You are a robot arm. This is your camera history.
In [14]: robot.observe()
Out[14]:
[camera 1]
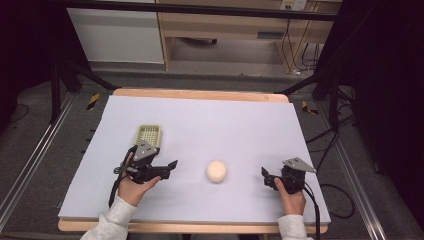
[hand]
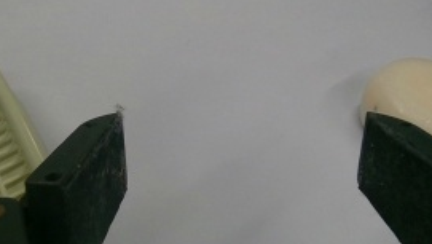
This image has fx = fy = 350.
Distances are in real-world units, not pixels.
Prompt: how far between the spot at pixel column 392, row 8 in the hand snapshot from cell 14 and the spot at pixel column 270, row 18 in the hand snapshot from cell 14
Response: Measured in 3D, the distance from the spot at pixel column 392, row 8 in the hand snapshot from cell 14 to the spot at pixel column 270, row 18 in the hand snapshot from cell 14 is 0.120 m.

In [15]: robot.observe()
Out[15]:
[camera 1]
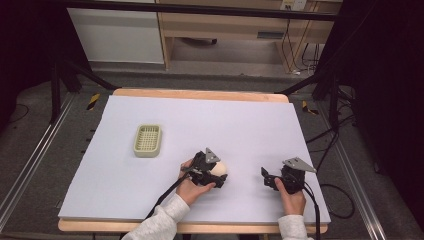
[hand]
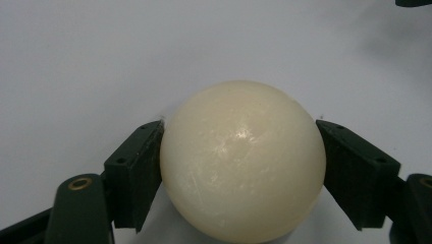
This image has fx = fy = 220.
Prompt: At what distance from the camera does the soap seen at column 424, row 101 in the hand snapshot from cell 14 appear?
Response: The soap seen at column 424, row 101 in the hand snapshot from cell 14 lies at roughly 0.197 m from the camera.

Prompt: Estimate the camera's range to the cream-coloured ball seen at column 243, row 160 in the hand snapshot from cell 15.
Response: The cream-coloured ball seen at column 243, row 160 in the hand snapshot from cell 15 is at a depth of 0.069 m.

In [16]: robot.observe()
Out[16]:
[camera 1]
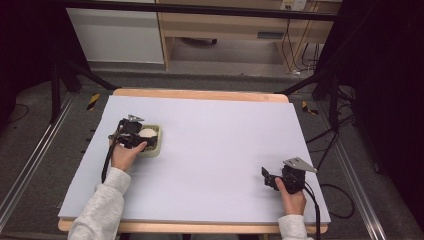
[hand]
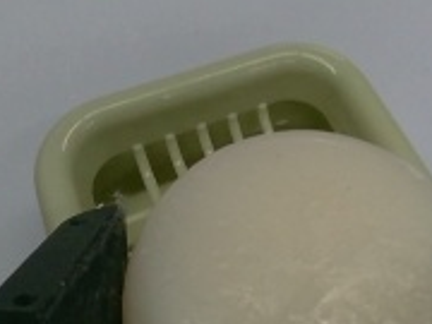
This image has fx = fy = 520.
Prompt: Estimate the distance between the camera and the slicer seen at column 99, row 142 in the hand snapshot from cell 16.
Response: The z-distance from the camera to the slicer seen at column 99, row 142 in the hand snapshot from cell 16 is 0.129 m.

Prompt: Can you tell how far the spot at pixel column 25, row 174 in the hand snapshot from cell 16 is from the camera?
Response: From where the picture was taken, the spot at pixel column 25, row 174 in the hand snapshot from cell 16 is about 0.156 m away.

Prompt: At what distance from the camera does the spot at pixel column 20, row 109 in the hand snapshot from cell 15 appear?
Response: The picture puts the spot at pixel column 20, row 109 in the hand snapshot from cell 15 at a depth of 0.124 m.

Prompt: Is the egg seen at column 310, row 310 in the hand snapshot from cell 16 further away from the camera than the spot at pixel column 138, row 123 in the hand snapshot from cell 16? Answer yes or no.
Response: No

